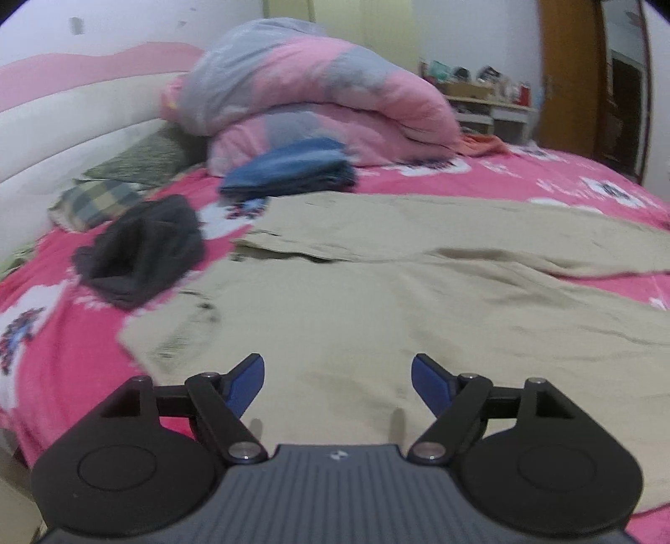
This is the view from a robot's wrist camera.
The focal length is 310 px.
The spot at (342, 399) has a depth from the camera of 19.9 cm.
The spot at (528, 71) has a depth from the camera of 175.3 cm.
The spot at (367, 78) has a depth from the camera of 62.1 cm.
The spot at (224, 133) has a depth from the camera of 75.5 cm.
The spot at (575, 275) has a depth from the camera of 30.5 cm.
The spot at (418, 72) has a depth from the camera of 179.4 cm.
